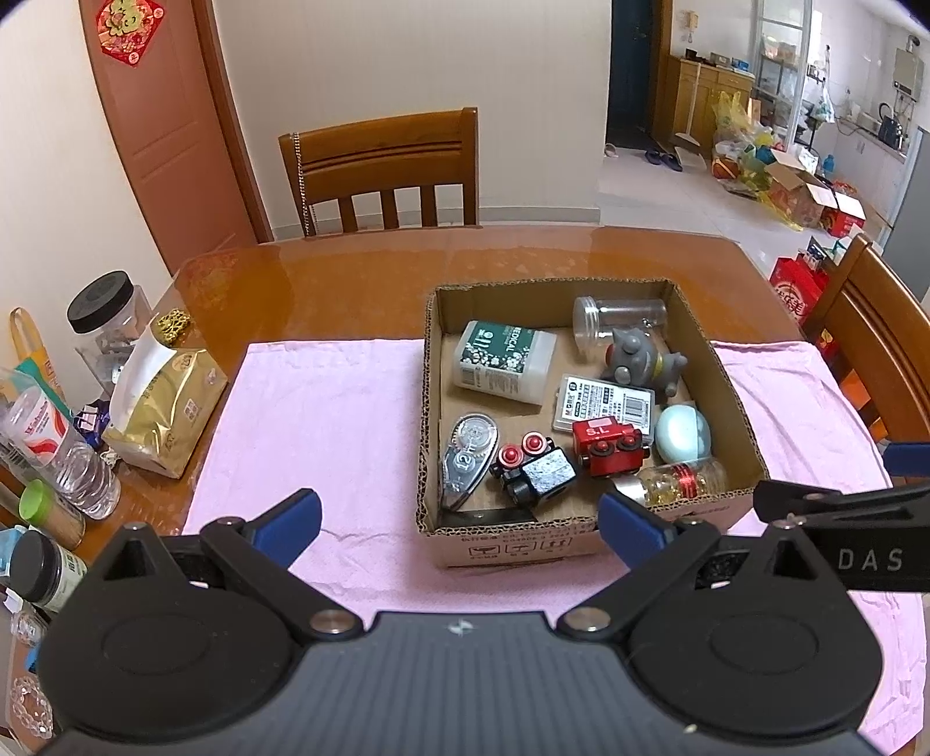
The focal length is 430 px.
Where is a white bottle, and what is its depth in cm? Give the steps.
Location: (501, 360)
Edge pixels: (455, 351), (548, 369)
Span in the image = sqrt((548 - 455)^2 + (369 - 351)^2) = 95 px
Real span: about 8.0 cm
Distance = focal length * real span / span in the image = 430 * 8.0 / 95 = 36.2 cm
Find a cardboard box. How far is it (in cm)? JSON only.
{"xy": [567, 528], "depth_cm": 24.9}
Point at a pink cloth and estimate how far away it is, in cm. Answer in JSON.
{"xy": [301, 402], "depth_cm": 41.5}
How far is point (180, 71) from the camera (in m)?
1.166
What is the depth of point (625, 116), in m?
3.099
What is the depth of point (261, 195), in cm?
198.8
